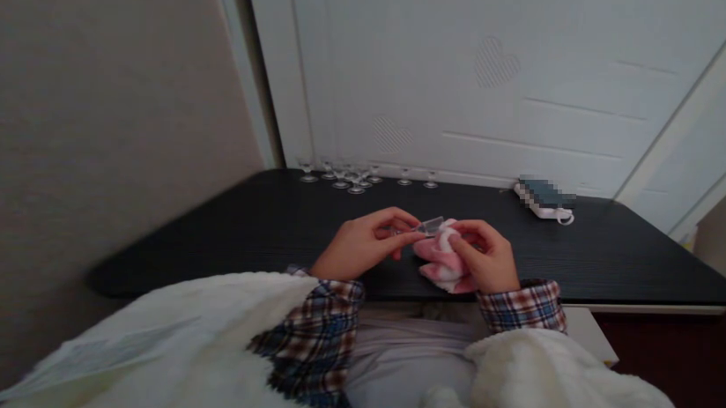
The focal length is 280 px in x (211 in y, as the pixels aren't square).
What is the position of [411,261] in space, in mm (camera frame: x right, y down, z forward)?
(59, 99, 369)

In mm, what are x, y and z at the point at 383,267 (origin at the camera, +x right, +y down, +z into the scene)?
(25, 109, 374)

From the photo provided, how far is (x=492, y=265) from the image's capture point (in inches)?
10.15

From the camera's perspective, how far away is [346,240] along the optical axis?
29.8 centimetres

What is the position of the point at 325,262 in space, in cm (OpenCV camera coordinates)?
(-3.2, 7.3, 29.0)

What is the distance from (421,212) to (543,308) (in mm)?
392

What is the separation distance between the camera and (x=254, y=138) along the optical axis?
2.009 feet

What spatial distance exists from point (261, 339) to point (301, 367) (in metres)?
0.045

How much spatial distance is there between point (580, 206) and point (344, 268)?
55.5 centimetres

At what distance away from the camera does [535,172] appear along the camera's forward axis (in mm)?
542

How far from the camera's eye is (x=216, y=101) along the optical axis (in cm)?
52.2

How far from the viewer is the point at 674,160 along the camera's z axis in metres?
0.421

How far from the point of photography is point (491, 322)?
0.815 ft

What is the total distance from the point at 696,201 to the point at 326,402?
920mm

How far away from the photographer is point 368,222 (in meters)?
0.310

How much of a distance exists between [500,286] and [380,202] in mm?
429

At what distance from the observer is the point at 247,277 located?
220 millimetres
